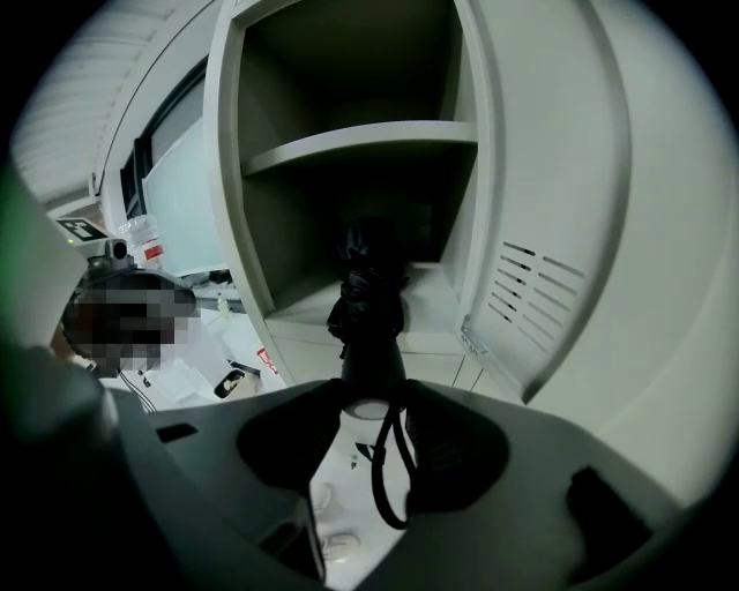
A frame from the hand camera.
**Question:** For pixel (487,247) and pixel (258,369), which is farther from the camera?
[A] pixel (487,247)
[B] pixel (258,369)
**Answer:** B

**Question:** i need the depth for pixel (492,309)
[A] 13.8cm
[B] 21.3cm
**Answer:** A

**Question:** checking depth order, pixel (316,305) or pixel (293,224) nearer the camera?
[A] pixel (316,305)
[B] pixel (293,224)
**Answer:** A

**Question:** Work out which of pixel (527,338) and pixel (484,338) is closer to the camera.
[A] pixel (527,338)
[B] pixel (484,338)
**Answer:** A

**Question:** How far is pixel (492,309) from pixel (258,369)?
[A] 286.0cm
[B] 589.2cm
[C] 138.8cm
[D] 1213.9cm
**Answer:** C

